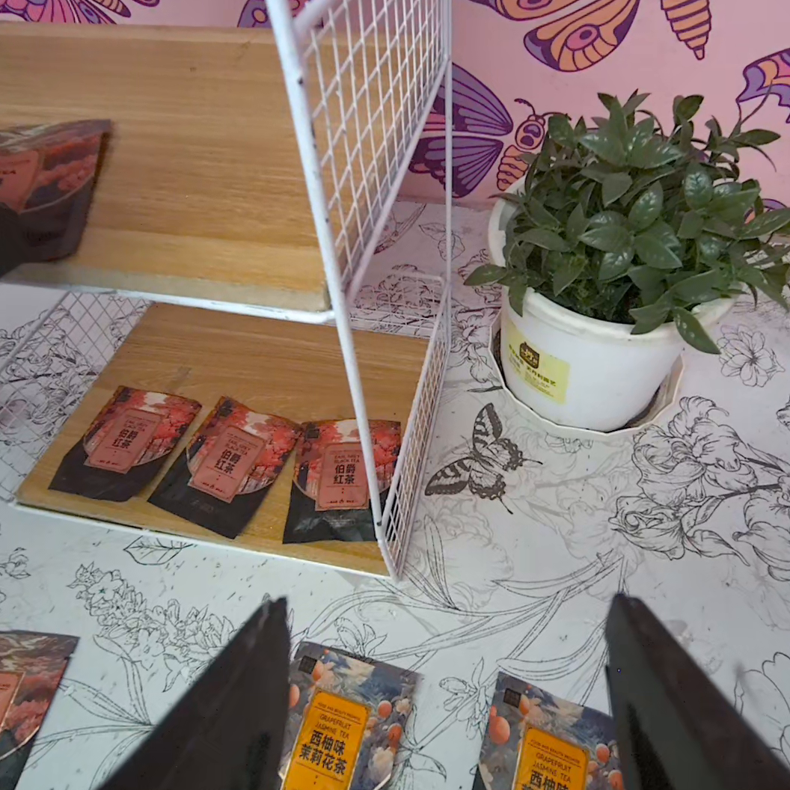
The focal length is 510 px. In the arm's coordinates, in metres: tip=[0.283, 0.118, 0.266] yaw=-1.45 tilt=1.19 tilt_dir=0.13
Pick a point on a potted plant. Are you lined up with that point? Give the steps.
Potted plant: pixel (637, 213)
Spot straight below the gripper: (459, 759)
Error right in the image ≈ 0.094 m
Error up in the image ≈ 0.193 m
Image right, in the arm's axes = (cos(yaw), sin(yaw)) = (cos(-1.45), sin(-1.45)) = (0.121, -0.993)
Image up, in the arm's axes = (-sin(yaw), cos(yaw)) = (0.993, 0.121)
Move = error right · image right + error up · image up = 0.094 · (0.121, -0.993) + 0.193 · (0.993, 0.121) = (0.203, -0.070) m
Target = tip + move = (0.283, 0.118) + (0.203, -0.070) = (0.486, 0.048) m
Length of the move = √(0.203² + (-0.070)²) = 0.215 m
Lined up (within 0.02 m)? 0.215 ≥ 0.02, so no
